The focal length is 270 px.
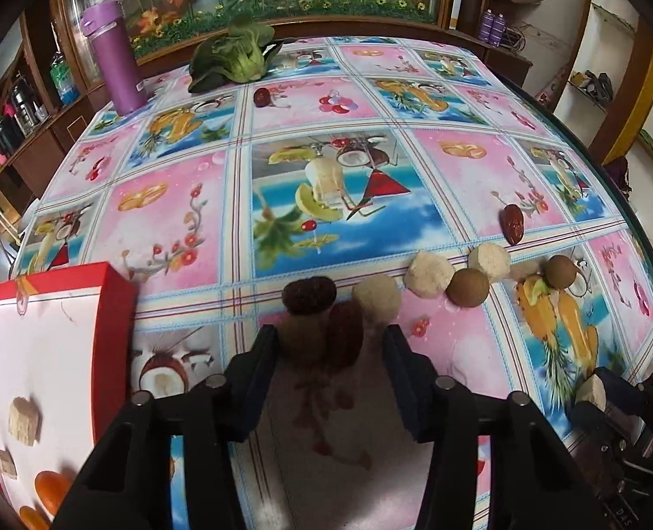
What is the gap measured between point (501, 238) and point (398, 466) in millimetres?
158

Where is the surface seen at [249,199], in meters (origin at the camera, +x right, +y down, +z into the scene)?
(-0.053, -0.045, 0.172)

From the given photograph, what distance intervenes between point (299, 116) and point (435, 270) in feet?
0.64

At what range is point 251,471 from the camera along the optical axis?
9.1 cm

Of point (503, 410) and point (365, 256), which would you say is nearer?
point (503, 410)

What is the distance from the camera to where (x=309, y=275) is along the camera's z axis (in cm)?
14.4

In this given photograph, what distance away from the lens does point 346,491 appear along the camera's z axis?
0.09m

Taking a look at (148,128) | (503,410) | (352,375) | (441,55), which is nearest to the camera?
(503,410)

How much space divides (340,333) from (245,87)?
330mm

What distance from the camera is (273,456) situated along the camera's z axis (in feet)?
0.31

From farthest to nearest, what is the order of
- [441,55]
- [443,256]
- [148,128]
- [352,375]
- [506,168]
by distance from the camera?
[441,55]
[148,128]
[506,168]
[443,256]
[352,375]

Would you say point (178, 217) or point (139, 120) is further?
point (139, 120)

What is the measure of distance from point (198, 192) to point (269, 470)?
0.18 metres

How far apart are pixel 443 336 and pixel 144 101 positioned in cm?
50.1

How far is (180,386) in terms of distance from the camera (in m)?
0.11

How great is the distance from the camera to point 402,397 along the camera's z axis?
8.2 cm

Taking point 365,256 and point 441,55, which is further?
point 441,55

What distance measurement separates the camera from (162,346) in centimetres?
12.0

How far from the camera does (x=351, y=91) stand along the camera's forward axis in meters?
0.26

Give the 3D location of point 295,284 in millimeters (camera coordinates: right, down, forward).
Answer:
(-15, 9, 126)

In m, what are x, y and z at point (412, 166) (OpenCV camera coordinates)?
(0.068, -0.078, 0.191)

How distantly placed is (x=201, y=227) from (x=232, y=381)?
0.381 feet

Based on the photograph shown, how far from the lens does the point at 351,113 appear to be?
0.23 m
